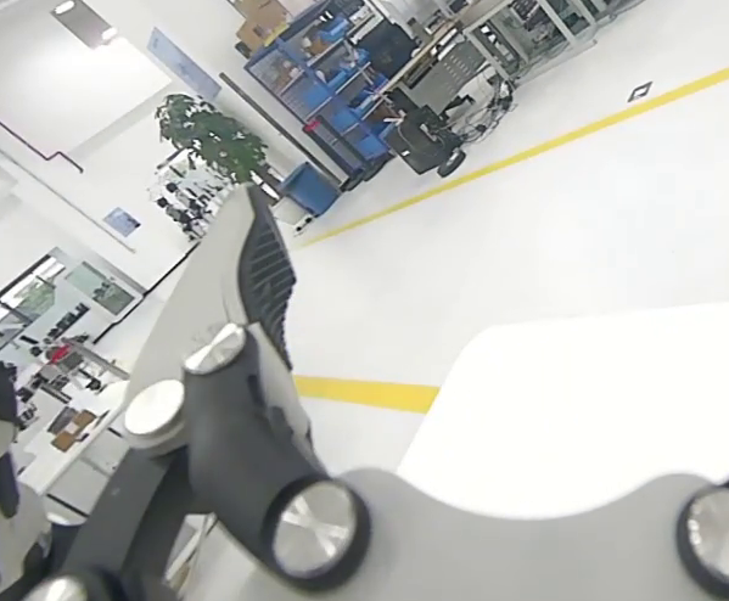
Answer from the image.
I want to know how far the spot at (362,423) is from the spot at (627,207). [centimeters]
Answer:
Around 132.6 centimeters
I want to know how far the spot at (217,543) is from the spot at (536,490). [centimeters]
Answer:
Around 243.4 centimeters
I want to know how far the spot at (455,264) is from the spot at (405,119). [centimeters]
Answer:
Around 183.8 centimeters
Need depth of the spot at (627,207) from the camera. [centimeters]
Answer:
Around 181.2 centimeters
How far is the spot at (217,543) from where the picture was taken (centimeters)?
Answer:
Around 273.8 centimeters
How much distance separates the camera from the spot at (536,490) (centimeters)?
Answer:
Around 50.5 centimeters
